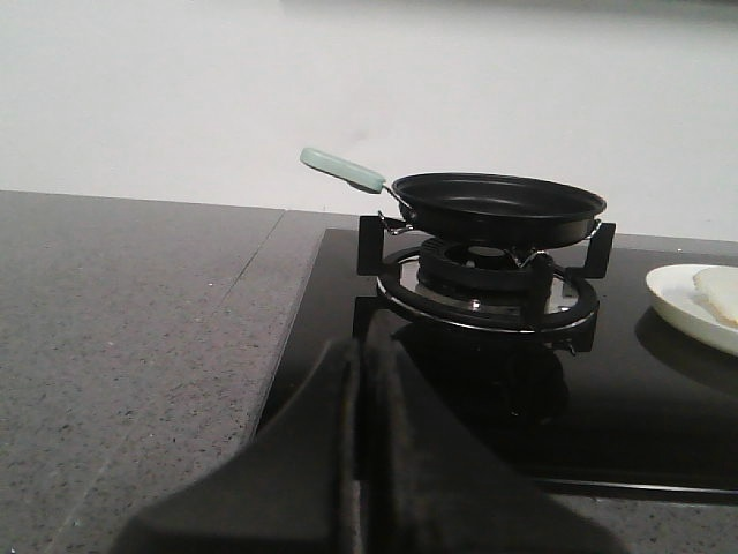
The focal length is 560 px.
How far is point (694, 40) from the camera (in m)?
0.675
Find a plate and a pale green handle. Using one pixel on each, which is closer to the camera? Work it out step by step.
Plate: at (664, 279), depth ≈ 47.0 cm
Pale green handle: at (364, 179), depth ≈ 41.5 cm
Depths: 41.5 < 47.0
Closer to the camera: pale green handle
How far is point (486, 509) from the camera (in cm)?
6.1
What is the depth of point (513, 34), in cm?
67.2
